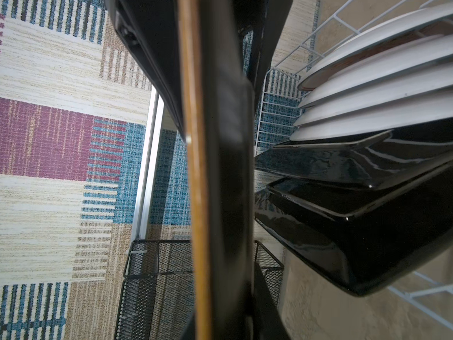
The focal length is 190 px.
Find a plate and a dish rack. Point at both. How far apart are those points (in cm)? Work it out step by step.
Plate: at (438, 105), depth ≈ 13.8 cm
Dish rack: at (277, 115), depth ≈ 53.5 cm
Difference across the image ≈ 9.0 cm
Depth difference = 53.5 - 13.8 = 39.7 cm
Total distance = √(difference across the image² + depth difference²) = √(9.0² + 39.7²) = 40.7 cm
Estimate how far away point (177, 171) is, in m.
0.47
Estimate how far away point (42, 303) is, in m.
0.40
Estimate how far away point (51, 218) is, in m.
0.40
